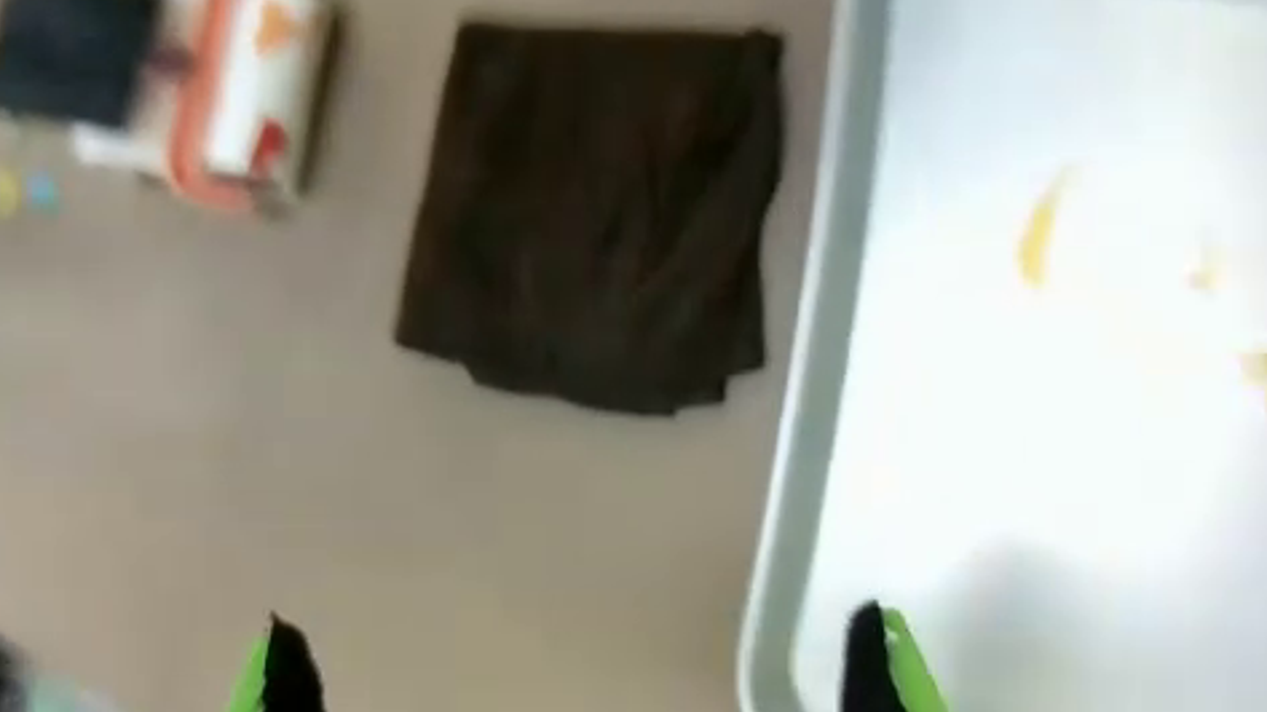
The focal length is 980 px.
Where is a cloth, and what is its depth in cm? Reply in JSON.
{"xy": [585, 250], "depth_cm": 40.6}
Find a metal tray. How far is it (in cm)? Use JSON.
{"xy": [1091, 424], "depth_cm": 31.7}
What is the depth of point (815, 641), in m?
0.35
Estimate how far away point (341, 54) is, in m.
0.50
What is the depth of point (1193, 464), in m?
0.30
